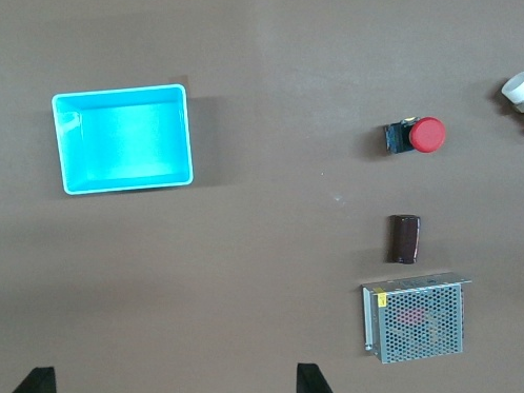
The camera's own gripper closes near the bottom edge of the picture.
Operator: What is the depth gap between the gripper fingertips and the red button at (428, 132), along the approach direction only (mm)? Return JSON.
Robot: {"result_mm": 297}
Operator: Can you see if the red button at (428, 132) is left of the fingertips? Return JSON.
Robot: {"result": false}
